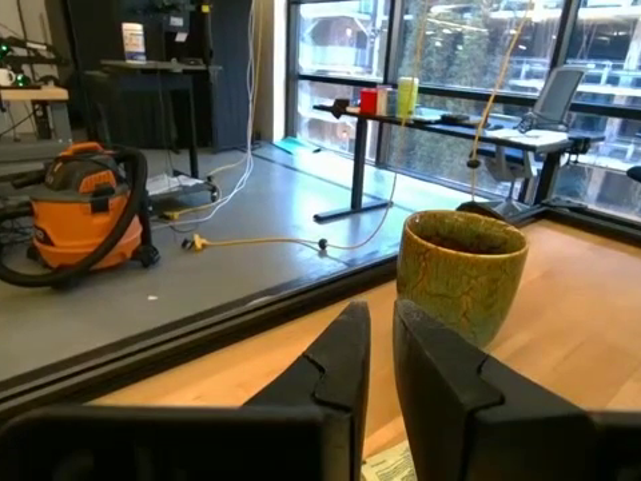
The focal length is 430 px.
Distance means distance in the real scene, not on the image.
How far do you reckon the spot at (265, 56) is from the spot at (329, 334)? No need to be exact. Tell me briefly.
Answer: The distance is about 5.5m.
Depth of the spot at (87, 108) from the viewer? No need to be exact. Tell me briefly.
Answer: Maybe 3.2m.
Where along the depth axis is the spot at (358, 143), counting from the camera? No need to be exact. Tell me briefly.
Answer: That's 3.3m.
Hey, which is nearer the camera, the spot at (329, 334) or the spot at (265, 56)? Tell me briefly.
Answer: The spot at (329, 334), I think.
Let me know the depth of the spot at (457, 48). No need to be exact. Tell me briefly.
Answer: About 3.7m.
